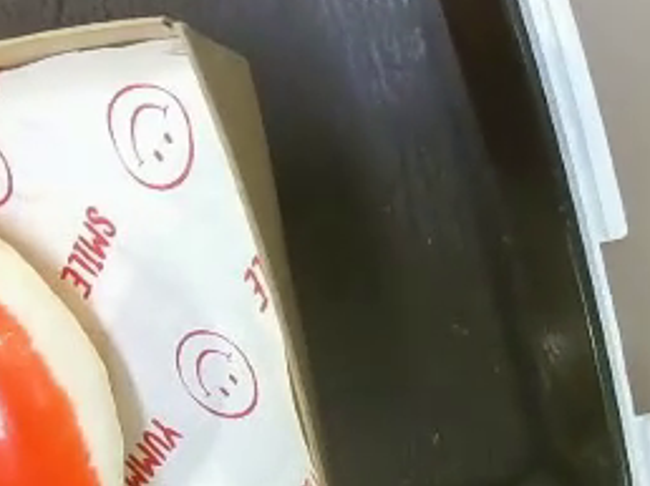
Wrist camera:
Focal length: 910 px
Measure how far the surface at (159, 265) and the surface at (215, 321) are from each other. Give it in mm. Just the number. 13
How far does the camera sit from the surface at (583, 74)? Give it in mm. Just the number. 421
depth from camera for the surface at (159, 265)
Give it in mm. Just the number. 152
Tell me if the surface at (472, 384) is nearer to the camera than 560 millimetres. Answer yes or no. Yes
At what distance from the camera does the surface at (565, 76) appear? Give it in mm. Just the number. 423
